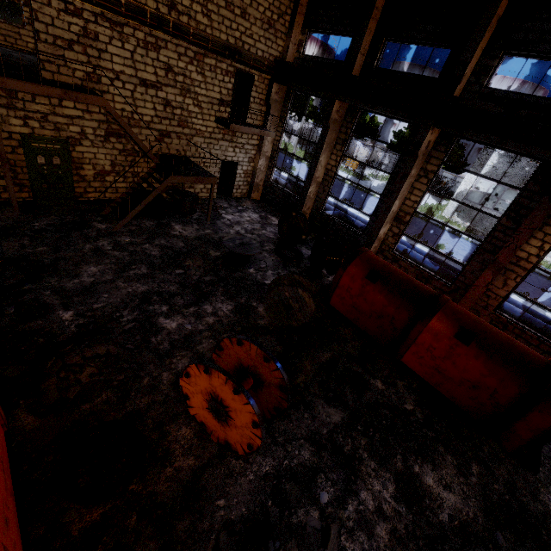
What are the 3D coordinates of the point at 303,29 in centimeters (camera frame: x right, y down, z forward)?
(141, -1237, 1387)

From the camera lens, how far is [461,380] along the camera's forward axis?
24.9 ft

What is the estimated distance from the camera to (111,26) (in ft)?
32.0

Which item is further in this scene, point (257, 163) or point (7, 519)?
point (257, 163)

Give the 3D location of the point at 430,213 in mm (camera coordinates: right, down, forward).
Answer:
(17319, -6899, 30875)

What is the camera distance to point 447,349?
7.72 m

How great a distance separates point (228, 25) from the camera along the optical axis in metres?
12.1

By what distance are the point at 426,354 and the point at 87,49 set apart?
49.7 ft

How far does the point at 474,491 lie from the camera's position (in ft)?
19.8

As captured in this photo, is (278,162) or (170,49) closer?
(170,49)

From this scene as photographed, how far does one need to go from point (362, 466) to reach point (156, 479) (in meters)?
4.14

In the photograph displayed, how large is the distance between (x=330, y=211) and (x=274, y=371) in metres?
14.3

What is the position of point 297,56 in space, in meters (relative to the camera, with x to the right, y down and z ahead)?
(1.15, -11.46, 14.41)

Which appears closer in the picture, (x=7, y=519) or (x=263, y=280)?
(x=7, y=519)

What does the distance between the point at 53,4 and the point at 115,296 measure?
9430 millimetres

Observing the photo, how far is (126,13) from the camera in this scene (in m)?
9.76

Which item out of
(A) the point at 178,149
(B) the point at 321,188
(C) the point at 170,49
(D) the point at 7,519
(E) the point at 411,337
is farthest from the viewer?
(B) the point at 321,188

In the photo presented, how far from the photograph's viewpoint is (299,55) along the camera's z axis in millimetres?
14328

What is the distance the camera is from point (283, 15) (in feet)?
44.0

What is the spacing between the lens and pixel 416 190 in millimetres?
11664

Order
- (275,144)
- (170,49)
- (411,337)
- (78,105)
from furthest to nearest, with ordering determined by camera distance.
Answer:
(275,144), (170,49), (78,105), (411,337)

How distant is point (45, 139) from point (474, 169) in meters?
35.4

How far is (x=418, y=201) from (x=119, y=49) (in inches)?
514
